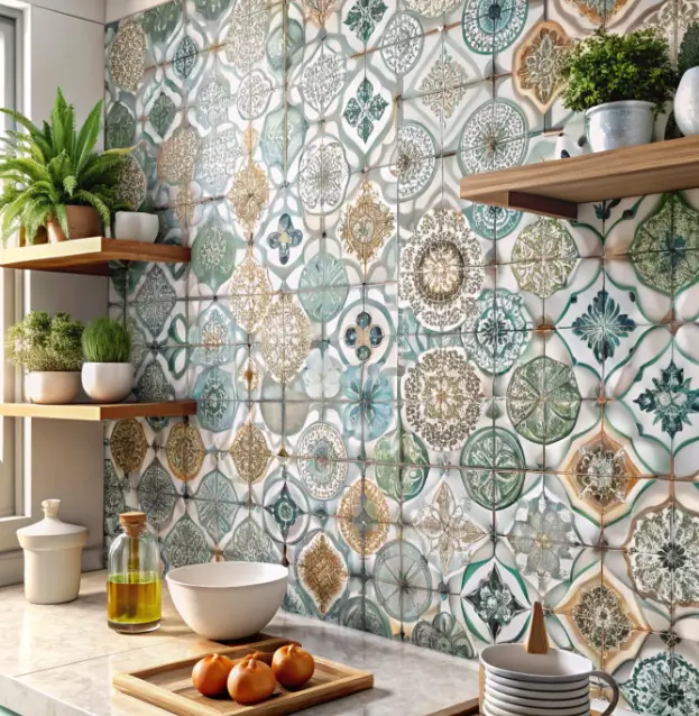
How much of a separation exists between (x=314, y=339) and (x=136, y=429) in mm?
670

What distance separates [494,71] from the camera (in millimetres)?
1688

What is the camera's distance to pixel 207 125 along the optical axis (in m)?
2.26

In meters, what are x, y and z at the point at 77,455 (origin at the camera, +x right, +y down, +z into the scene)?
(-0.70, 0.25, 2.48)

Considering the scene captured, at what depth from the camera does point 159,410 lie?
2191 millimetres

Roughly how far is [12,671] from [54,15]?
1641 mm

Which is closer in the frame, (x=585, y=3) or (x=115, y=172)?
(x=585, y=3)

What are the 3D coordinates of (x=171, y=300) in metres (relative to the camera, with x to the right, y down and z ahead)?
(-0.44, -0.14, 2.34)

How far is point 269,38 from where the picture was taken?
2109 mm

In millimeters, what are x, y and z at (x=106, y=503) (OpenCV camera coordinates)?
(-643, 384, 2523)

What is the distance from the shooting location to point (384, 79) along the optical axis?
1.87m

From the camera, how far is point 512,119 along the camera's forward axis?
166 cm

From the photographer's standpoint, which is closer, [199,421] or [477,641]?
[477,641]

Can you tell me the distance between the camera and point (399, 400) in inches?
72.3

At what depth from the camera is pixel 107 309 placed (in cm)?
254

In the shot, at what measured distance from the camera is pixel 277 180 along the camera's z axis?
82.3 inches

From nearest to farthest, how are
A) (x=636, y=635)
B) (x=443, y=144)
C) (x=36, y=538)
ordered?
(x=636, y=635) < (x=443, y=144) < (x=36, y=538)

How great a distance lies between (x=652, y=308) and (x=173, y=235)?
1.27 metres

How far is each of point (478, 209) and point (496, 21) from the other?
0.33m

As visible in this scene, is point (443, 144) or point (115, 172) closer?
point (443, 144)

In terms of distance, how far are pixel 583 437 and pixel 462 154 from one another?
559mm

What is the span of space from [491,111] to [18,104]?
53.5 inches

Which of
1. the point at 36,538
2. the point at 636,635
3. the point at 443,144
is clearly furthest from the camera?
the point at 36,538
